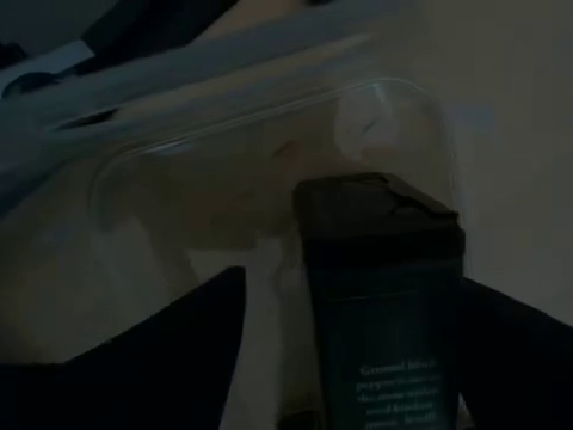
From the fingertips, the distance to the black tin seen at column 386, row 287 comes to 1.2 inches.
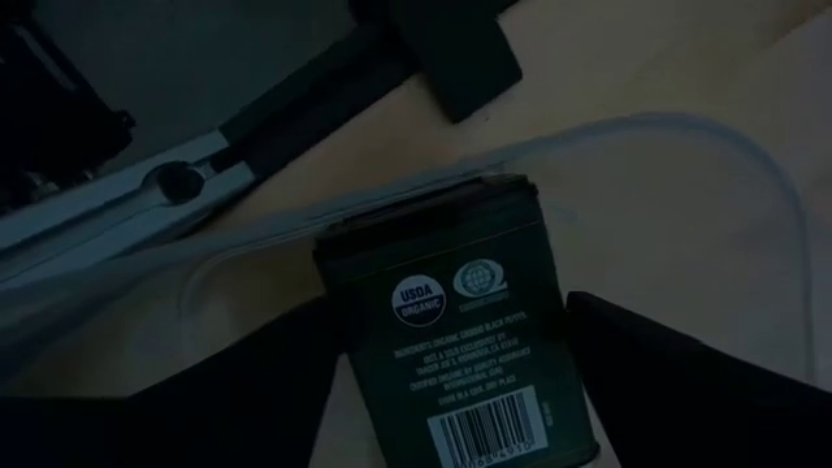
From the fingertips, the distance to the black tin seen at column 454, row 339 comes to 0.5 inches.
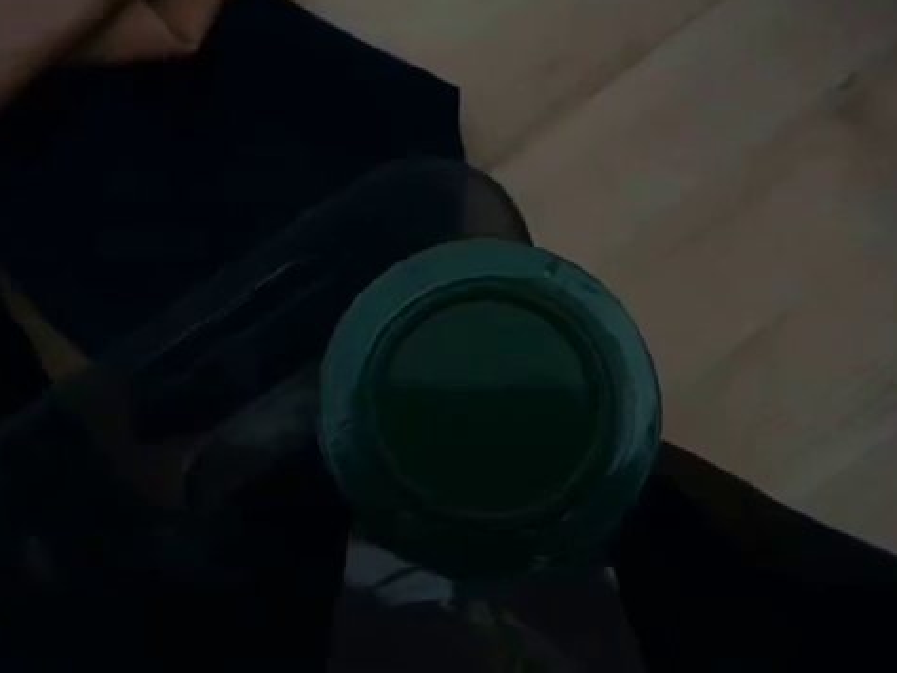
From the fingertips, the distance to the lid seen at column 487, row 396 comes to 1.2 inches.
